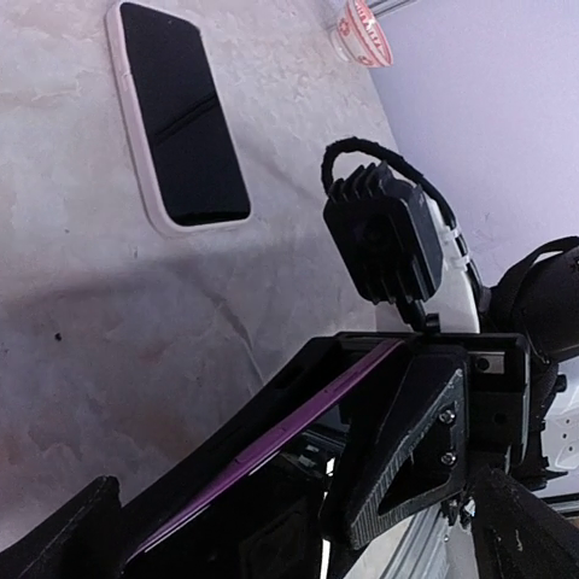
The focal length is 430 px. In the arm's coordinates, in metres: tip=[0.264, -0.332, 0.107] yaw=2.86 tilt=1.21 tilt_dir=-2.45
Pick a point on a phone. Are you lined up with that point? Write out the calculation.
Phone: pixel (183, 151)
Where the gripper would land if it went straight down: (94, 480)
Error right in the picture ≈ 0.016 m
Error up in the picture ≈ 0.166 m
Picture right, in the arm's axes = (cos(yaw), sin(yaw)) = (cos(2.86), sin(2.86)) = (-0.961, 0.278)
Picture up, in the arm's axes = (-sin(yaw), cos(yaw)) = (-0.278, -0.961)
Move = error right × picture right + error up × picture up = 0.016 × (-0.961, 0.278) + 0.166 × (-0.278, -0.961) = (-0.062, -0.155) m
Goal = tip + move = (0.264, -0.332) + (-0.062, -0.155) = (0.202, -0.487) m
Length of the move = √((-0.062)² + (-0.155)²) = 0.167 m
Lined up (within 0.02 m)? 0.167 ≥ 0.02, so no
